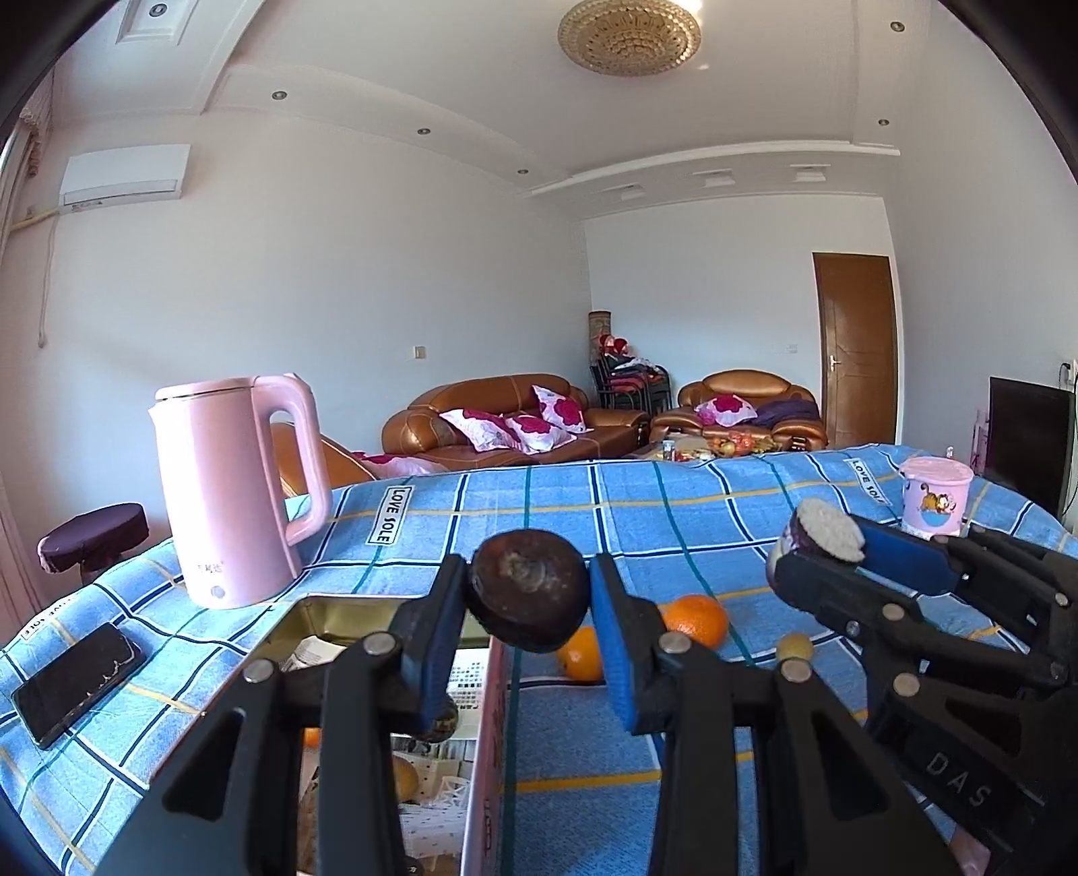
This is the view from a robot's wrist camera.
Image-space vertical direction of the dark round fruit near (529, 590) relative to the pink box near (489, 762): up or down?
Up.
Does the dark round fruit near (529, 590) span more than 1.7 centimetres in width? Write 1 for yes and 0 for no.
1
